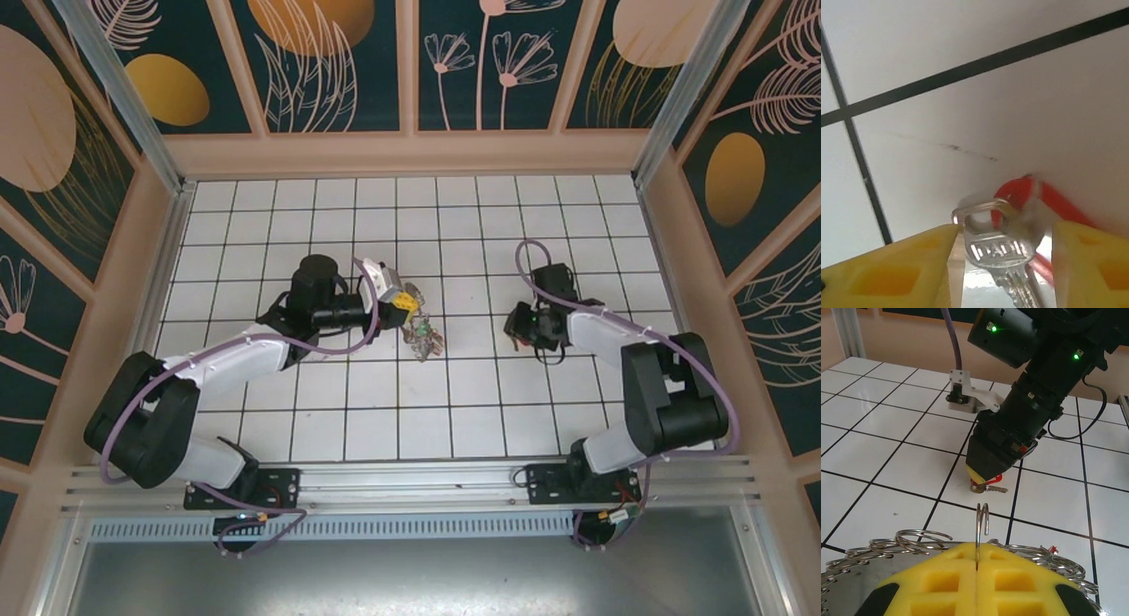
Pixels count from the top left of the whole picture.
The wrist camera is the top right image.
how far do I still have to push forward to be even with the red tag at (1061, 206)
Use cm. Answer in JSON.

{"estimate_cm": 0.7}

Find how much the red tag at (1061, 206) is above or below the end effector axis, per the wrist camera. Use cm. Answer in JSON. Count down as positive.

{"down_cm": -0.5}

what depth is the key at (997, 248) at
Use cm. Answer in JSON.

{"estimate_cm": 10.3}

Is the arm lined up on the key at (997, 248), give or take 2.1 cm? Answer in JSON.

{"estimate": true}

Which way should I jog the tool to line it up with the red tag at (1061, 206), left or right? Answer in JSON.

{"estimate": "right"}

